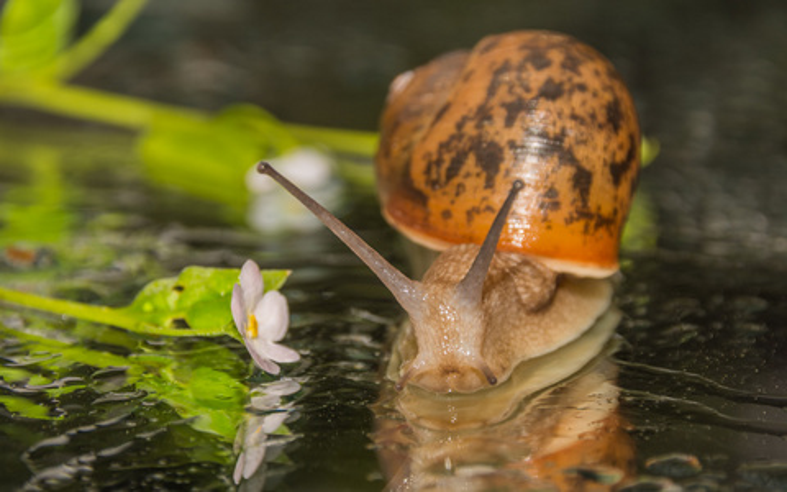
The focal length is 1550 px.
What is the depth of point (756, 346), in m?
0.17
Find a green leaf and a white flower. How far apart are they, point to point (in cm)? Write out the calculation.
Green leaf: at (194, 300), depth ≈ 16.4 cm
White flower: at (261, 320), depth ≈ 16.3 cm
Offset across the image ≈ 0.7 cm
Depth offset = 16.4 − 16.3 = 0.1 cm
Total distance = √(offset across the image² + depth offset²) = √(0.7² + 0.1²) = 0.7 cm
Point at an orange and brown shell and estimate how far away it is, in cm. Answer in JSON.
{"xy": [514, 140], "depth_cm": 17.9}
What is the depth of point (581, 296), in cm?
18.3
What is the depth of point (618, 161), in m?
0.18
